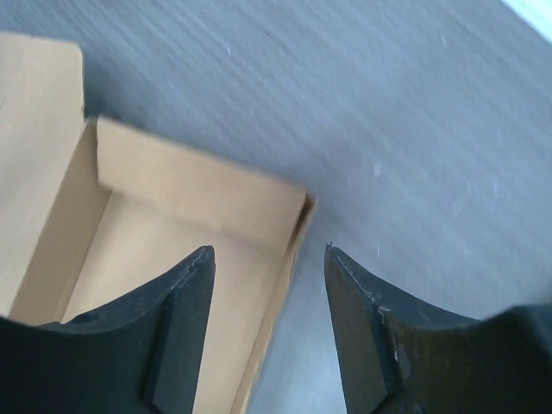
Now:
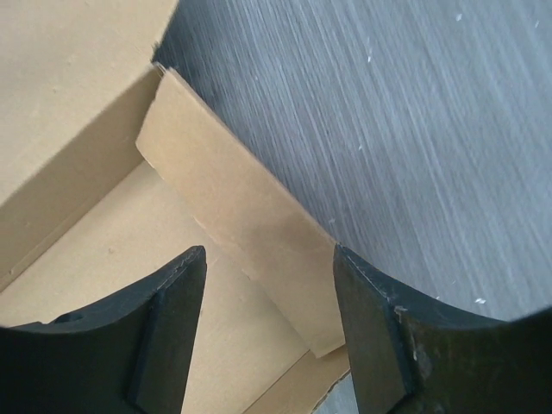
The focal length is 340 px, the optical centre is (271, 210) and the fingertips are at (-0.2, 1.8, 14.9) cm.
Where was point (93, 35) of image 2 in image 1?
[36, 124]
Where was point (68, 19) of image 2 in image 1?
[12, 122]
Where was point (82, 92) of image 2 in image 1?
[48, 163]
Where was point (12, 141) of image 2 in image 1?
[16, 219]
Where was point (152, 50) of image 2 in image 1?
[81, 113]
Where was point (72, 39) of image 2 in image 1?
[24, 133]
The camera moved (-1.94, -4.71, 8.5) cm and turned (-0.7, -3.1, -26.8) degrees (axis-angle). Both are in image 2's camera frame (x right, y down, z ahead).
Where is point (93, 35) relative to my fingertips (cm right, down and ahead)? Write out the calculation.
Same point in image 1: (36, 124)
Lens distortion: small
Without the rotation = (36, 124) rotated by (0.7, 3.1, 26.8) degrees = (123, 32)
Shift in x = 123 - 93 = 30 px
Pixels from centre = 123 - 271 = -148 px
Depth = (focal length × move right - pixels from centre × move ahead) / shift = (340 × (-1.94) - (-148) × 8.5) / 30 = (-659.6 - (-1258)) / 30 = 598.4 / 30 = 19.9 cm
Right of the camera ≈ -10.5 cm
Down from the camera ≈ -10.4 cm
Offset = (right, down, depth) - fingertips = (-10.5, -10.4, 19.9) - (-0.2, 1.8, 14.9) = (-10.3, -12.2, 5.0) cm
Between the fingers? no
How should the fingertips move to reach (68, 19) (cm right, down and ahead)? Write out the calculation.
Same point in image 1: (12, 122)
Lens distortion: small
Without the rotation = (12, 122) rotated by (0.7, 3.1, 26.8) degrees = (103, 21)
Shift in x = 103 - 68 = 35 px
Pixels from centre = 103 - 271 = -168 px
Depth = (focal length × move right - pixels from centre × move ahead) / shift = (340 × (-1.94) - (-168) × 8.5) / 35 = (-659.6 - (-1428)) / 35 = 768.4 / 35 = 22.0 cm
Right of the camera ≈ -13.3 cm
Down from the camera ≈ -12.6 cm
Offset = (right, down, depth) - fingertips = (-13.3, -12.6, 22.0) - (-0.2, 1.8, 14.9) = (-13.1, -14.4, 7.1) cm
Between the fingers? no
